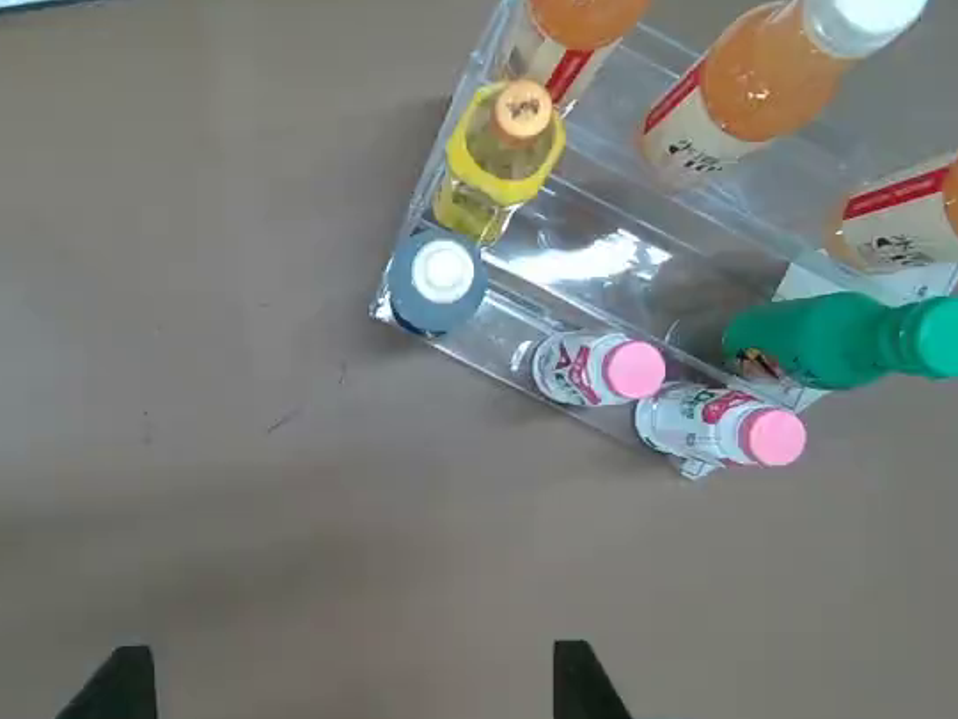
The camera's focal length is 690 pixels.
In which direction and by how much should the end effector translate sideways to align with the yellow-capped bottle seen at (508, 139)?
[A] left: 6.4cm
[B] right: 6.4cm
B
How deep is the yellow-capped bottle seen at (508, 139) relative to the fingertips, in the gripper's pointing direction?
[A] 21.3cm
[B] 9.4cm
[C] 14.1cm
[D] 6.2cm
A
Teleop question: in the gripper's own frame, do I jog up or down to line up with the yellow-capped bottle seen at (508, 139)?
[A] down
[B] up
B
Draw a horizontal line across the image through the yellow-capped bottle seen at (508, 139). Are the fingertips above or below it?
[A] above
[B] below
B
